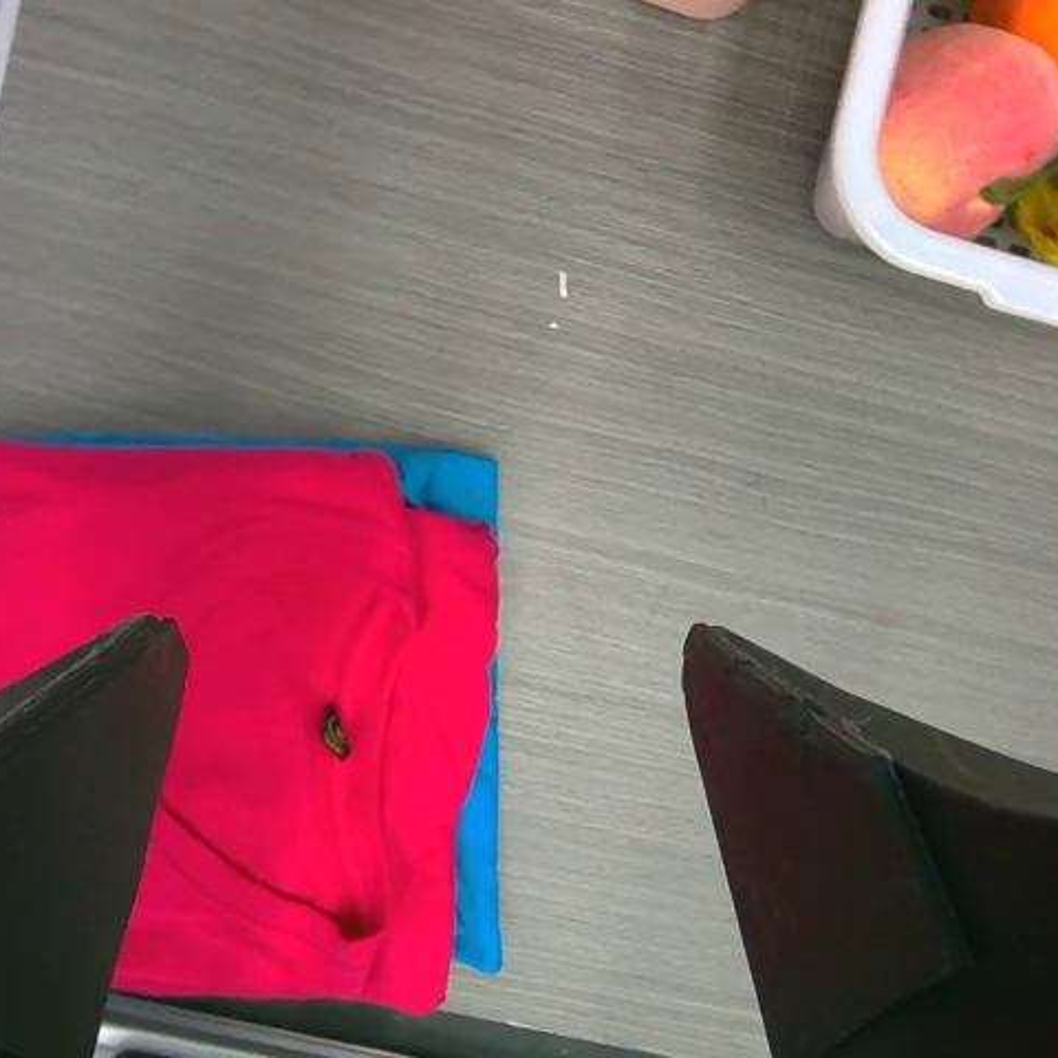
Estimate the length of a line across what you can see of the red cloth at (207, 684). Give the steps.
Actual span ≈ 22.5 cm
Edge pixels: (189, 994), (222, 451)
Span in pixels = √((222 - 189)² + (994 - 451)²) = 544 px
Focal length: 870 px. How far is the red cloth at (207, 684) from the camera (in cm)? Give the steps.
Depth = focal length × actual span / span in pixels = 870 × 22.5 / 544 = 36.0 cm
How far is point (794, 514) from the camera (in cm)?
38.7
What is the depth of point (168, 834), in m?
0.347
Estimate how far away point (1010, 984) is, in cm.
6.7
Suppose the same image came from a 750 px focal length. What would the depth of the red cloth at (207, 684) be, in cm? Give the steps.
Depth = focal length × actual span / span in pixels = 750 × 22.5 / 544 = 31.0 cm
